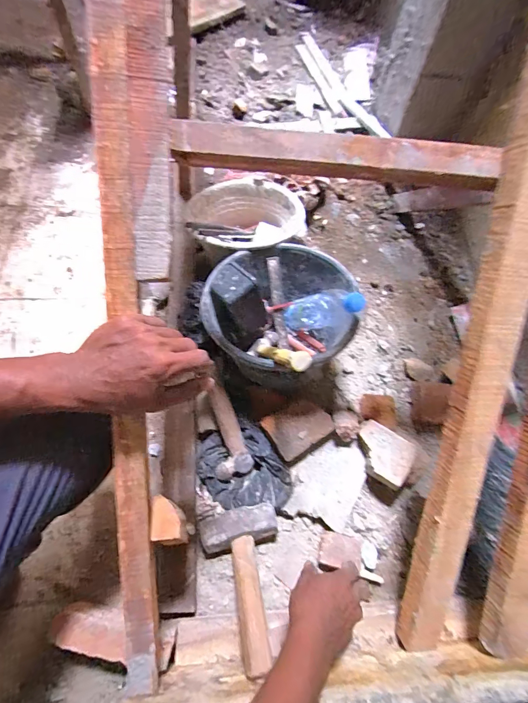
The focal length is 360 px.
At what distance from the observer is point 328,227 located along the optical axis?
0.978 meters

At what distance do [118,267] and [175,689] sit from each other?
52.7 centimetres

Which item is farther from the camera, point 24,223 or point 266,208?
point 24,223

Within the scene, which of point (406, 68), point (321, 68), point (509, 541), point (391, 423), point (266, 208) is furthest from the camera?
point (321, 68)

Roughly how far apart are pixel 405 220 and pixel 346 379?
54.1 centimetres

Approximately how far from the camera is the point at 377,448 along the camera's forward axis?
2.151 ft

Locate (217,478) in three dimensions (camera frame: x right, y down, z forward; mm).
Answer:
(-84, 230, 644)

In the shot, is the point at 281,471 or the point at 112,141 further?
the point at 281,471

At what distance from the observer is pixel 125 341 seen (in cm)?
34.5

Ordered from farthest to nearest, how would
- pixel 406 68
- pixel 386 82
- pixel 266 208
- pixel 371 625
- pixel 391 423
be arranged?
pixel 386 82
pixel 406 68
pixel 266 208
pixel 391 423
pixel 371 625

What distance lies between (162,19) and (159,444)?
2.044 ft

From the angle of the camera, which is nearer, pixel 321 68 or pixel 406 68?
pixel 406 68

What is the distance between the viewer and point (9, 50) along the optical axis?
115.6 centimetres

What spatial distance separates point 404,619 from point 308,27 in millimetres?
1833

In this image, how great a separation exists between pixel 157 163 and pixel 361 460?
597mm

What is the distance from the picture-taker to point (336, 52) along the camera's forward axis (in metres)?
1.264

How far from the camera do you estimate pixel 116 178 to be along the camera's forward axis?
0.354 m

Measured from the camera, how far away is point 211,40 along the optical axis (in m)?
1.261

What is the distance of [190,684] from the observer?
1.526 feet

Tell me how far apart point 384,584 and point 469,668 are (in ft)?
0.516

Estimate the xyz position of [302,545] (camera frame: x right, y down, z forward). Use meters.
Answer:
(0.068, 0.349, 0.638)

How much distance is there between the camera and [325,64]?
48.84 inches

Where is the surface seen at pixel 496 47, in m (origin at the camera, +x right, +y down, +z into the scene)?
(0.489, -0.642, 0.751)
